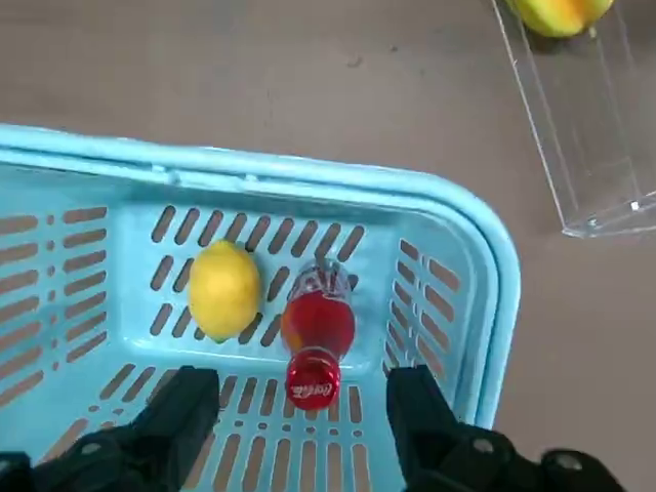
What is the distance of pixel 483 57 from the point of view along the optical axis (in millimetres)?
341

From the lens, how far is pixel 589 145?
35.6cm

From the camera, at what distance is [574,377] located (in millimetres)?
402

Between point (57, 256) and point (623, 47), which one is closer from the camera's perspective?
point (57, 256)

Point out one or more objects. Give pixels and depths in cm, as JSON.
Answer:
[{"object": "red drink bottle", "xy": [319, 326], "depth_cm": 24.8}, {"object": "yellow fruit", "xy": [226, 289], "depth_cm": 31.9}]

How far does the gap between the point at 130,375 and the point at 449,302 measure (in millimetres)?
288

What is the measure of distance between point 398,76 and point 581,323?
11.72 inches

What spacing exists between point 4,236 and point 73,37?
19.6 centimetres

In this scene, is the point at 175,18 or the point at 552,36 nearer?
the point at 552,36

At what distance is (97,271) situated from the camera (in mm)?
341

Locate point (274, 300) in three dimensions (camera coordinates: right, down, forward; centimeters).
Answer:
(-5.5, 4.9, 38.2)

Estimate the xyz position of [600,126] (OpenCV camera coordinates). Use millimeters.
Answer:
(242, -111, 353)

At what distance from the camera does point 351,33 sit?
337 mm

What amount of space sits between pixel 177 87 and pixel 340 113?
14.4cm

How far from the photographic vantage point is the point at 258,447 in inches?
11.69

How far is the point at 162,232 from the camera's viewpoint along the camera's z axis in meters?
0.368

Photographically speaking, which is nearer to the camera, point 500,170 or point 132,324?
point 500,170

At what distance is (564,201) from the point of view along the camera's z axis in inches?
14.41
